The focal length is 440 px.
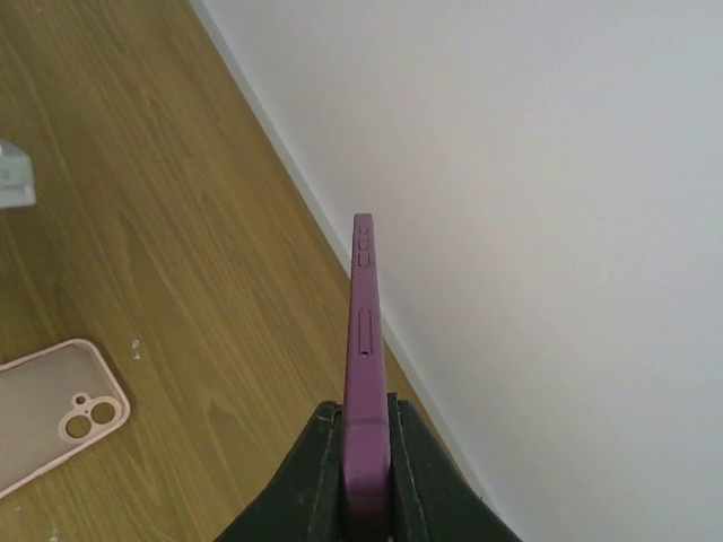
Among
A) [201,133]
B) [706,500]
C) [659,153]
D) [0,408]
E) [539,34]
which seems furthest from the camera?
[201,133]

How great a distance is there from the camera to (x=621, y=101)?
34.2 centimetres

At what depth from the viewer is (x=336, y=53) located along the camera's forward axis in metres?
0.495

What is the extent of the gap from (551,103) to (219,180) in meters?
0.343

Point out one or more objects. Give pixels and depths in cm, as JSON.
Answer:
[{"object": "phone", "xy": [364, 328], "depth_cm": 10.4}]

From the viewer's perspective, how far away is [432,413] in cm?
54.6

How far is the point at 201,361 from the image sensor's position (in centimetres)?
39.3

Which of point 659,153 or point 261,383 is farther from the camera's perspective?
point 261,383

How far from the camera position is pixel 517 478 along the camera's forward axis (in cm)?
52.0

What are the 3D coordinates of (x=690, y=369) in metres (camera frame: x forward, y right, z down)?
(0.371, 0.278, 0.082)

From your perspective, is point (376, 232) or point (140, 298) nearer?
point (140, 298)

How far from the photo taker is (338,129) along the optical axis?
1.731 feet

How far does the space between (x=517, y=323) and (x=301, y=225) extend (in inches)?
10.72

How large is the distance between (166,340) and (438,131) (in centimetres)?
32.6

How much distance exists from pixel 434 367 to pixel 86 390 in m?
0.369

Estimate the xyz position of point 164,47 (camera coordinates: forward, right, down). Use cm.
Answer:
(52.1, -23.7, -26.8)

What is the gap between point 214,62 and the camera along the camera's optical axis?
56.3 cm

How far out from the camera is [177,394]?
0.368 meters
